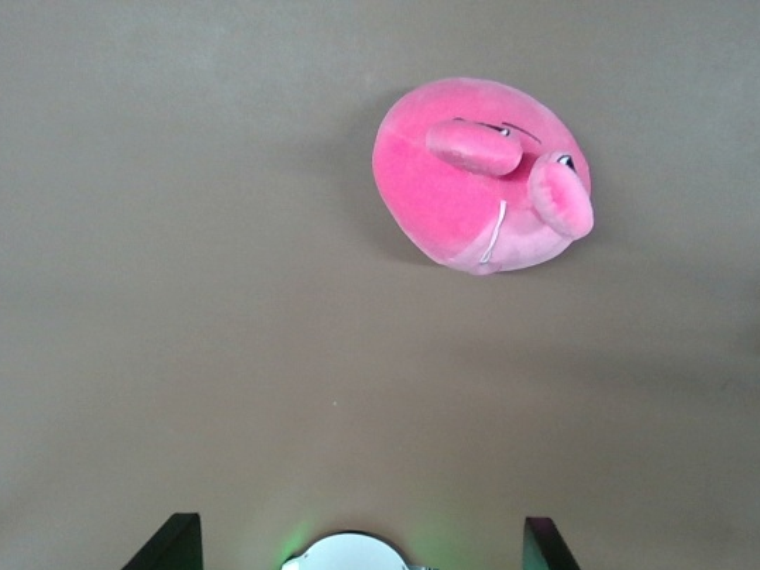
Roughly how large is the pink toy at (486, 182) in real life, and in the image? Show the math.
Actual span ≈ 16.7 cm
Edges: (427, 83), (535, 263)
Span in the image = √((535 - 427)² + (263 - 83)²) = 210 px
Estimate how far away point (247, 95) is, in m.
0.513
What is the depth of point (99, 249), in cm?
57.4
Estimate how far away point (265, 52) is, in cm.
50.0
